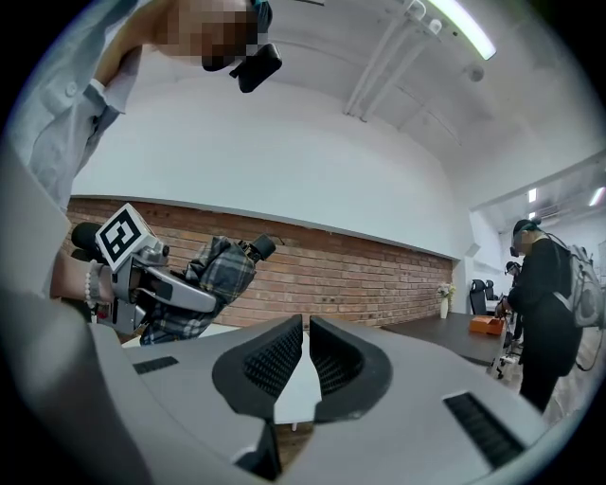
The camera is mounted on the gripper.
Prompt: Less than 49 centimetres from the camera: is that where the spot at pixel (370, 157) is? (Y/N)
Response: N

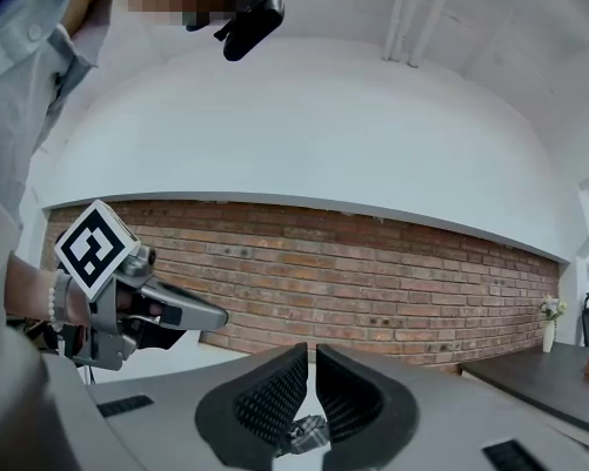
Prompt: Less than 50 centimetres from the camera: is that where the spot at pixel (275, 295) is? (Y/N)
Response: N

